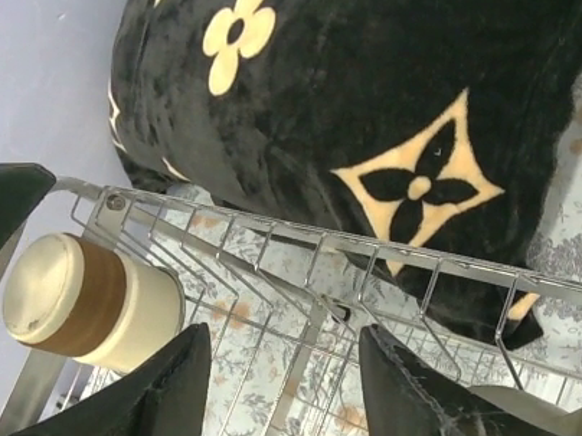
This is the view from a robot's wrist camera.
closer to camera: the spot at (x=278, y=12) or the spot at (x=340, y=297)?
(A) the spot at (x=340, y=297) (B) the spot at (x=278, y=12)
(B) the spot at (x=278, y=12)
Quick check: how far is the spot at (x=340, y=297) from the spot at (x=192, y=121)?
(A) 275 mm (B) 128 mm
(A) 275 mm
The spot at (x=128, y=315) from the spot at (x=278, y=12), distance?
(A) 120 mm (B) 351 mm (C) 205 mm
(B) 351 mm
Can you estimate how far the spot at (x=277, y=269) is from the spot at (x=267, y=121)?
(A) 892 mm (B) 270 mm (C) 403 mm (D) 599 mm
(B) 270 mm
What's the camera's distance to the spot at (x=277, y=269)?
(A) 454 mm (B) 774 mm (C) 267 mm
(B) 774 mm
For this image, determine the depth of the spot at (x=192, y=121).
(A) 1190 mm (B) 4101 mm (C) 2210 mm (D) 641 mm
(D) 641 mm
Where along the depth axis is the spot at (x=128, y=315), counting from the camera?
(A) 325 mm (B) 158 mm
(A) 325 mm
